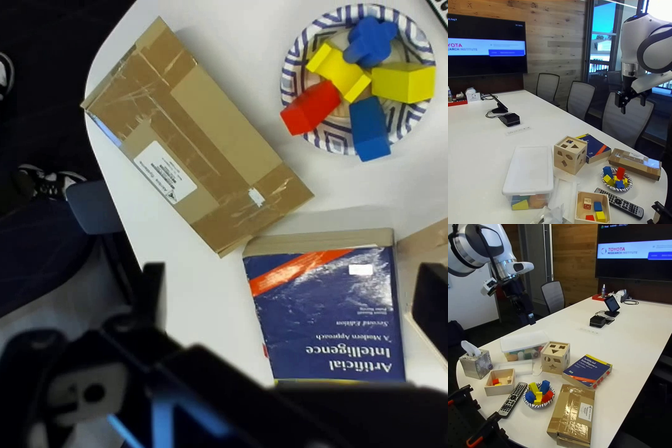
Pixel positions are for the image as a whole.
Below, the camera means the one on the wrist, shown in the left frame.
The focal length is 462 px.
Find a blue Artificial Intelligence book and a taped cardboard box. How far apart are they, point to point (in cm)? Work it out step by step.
Blue Artificial Intelligence book: pixel (330, 314), depth ≈ 62.1 cm
Taped cardboard box: pixel (198, 138), depth ≈ 52.8 cm
Difference across the image ≈ 28.2 cm
Depth difference = 62.1 - 52.8 = 9.3 cm
Straight-line distance = sqrt(difference across the image^2 + depth difference^2) = sqrt(28.2^2 + 9.3^2) = 29.7 cm
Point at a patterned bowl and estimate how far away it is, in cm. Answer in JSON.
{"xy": [292, 76], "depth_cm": 48.8}
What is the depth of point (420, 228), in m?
0.565
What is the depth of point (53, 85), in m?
1.513
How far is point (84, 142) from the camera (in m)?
1.586
